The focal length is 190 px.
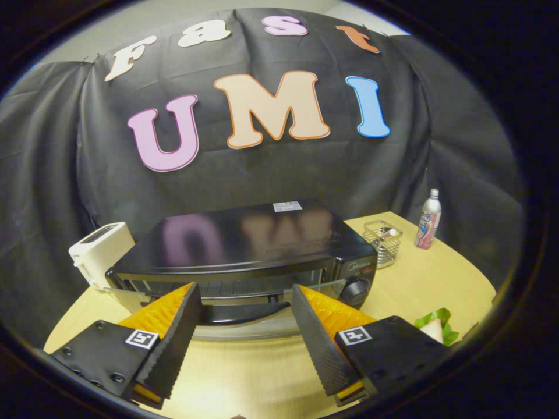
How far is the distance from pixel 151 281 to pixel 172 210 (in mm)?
556

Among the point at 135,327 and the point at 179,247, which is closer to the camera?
the point at 135,327

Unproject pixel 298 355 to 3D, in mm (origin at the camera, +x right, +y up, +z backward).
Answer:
(42, -250, -205)

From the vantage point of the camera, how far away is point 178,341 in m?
0.065

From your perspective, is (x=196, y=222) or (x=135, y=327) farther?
(x=196, y=222)

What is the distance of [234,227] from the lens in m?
0.263

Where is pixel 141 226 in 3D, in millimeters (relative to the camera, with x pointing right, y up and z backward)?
(-568, -75, -637)

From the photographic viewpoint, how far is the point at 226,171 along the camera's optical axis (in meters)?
0.607

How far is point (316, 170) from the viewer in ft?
2.110

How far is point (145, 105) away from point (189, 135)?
268 millimetres

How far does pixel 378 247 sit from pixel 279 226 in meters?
0.282

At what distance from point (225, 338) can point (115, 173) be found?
30.72 inches

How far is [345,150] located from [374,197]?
246mm

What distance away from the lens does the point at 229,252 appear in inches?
7.68

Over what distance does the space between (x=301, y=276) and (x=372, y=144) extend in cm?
66.5

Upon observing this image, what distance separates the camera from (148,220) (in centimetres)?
63.7

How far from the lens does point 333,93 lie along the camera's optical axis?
547 mm

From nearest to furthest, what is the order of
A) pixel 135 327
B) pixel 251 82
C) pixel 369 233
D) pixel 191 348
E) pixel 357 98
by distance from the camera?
1. pixel 135 327
2. pixel 191 348
3. pixel 369 233
4. pixel 251 82
5. pixel 357 98

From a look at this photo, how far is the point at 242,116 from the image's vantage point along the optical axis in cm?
53.8

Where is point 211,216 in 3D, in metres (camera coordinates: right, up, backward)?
(-0.118, -0.013, -0.319)

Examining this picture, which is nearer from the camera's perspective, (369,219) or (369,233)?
(369,233)

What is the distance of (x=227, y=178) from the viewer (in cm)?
61.8

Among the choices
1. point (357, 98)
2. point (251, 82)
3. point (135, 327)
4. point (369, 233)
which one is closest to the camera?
point (135, 327)
